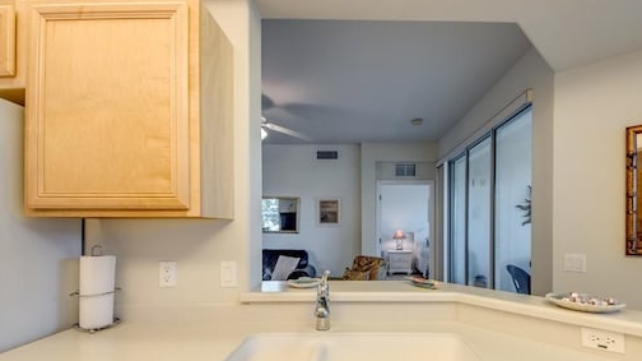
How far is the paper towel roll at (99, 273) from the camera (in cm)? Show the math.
Opposite edges: (97, 255), (97, 295)
Physical size ≈ 16.6 cm
Apparent size = 295 - 255 = 40 px
Focal length ≈ 320 px
Depth = focal length × physical size / apparent size = 320 × 16.6 / 40 = 132.8 cm
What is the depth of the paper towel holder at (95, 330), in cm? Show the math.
Opposite edges: (72, 328), (121, 320)
Physical size ≈ 21.6 cm
Apparent size = √((121 - 72)² + (328 - 320)²) = 50 px
Depth = focal length × physical size / apparent size = 320 × 21.6 / 50 = 138.2 cm
